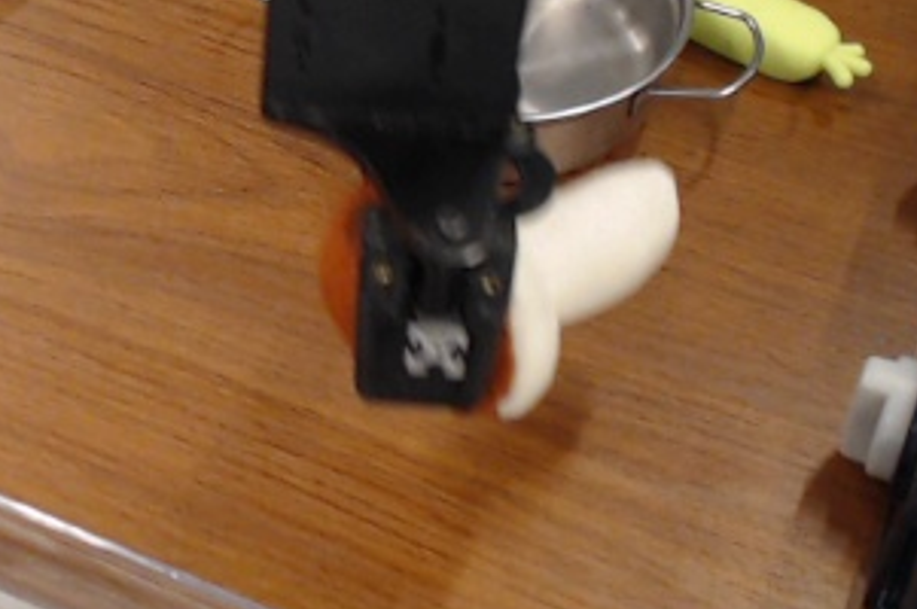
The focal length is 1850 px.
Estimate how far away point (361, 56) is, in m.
0.333
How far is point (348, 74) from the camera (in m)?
0.335
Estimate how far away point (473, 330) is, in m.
0.358
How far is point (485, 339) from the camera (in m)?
0.350
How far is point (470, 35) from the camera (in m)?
0.329
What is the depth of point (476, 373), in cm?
35.8
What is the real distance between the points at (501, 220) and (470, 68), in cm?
2.9
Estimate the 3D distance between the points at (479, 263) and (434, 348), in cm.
2.0
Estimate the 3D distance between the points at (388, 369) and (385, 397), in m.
0.008
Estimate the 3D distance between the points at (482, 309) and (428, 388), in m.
0.032
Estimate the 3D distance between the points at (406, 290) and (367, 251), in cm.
1.1
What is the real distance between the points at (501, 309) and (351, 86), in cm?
5.0
